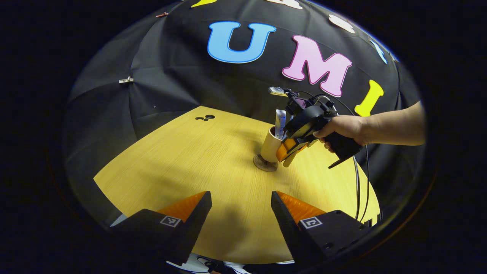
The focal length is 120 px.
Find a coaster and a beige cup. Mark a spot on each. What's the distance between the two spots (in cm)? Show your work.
Coaster: pixel (268, 166), depth: about 39.6 cm
Beige cup: pixel (271, 145), depth: about 35.0 cm
Offset in the image plane: about 8.5 cm
Depth offset = 39.6 - 35.0 = 4.6 cm
Total distance = sqrt(offset in the image plane^2 + depth offset^2) = sqrt(8.5^2 + 4.6^2) = 9.7 cm
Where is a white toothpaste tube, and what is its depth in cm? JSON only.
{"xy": [279, 112], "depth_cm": 32.3}
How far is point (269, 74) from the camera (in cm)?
50.5
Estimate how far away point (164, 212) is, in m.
0.08
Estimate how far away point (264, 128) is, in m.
0.65
